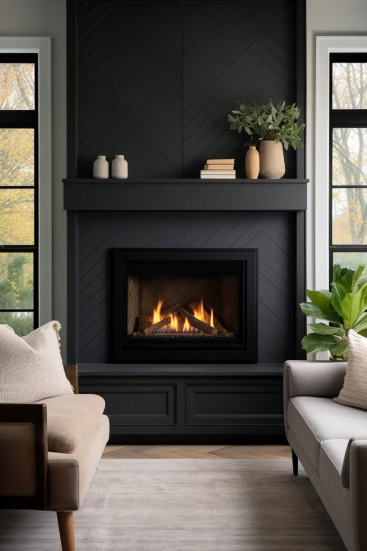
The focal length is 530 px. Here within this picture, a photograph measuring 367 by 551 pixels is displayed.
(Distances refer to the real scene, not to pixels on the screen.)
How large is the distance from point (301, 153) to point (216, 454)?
2.14 meters

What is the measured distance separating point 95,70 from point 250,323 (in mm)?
2118

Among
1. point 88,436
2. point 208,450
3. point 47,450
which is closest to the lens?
point 47,450

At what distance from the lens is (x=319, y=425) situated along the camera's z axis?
245 cm

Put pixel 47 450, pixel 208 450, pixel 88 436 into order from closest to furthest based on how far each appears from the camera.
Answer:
1. pixel 47 450
2. pixel 88 436
3. pixel 208 450

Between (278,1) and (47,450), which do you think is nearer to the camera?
(47,450)

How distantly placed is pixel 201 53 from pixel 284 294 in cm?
183

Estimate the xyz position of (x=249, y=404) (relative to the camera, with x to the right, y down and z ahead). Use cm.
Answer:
(45, 88, 365)

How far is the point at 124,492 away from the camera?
9.18 feet

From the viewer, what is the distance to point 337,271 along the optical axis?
11.9ft

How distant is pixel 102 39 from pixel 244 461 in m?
3.02

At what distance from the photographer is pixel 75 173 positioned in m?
3.73

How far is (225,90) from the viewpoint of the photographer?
3.83 metres

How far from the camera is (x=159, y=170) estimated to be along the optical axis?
3.85 m

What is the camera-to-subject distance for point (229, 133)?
3.86 metres

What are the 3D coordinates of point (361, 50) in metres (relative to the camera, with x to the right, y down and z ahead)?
(1.33, -1.68, 3.98)

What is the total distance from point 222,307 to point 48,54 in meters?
2.27

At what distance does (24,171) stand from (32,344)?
182 centimetres

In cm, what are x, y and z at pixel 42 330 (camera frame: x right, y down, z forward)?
(-76, 30, 287)

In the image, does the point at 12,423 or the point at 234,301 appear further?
the point at 234,301

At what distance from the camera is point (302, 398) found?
2939 mm

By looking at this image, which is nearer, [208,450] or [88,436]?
[88,436]

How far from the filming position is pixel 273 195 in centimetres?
366
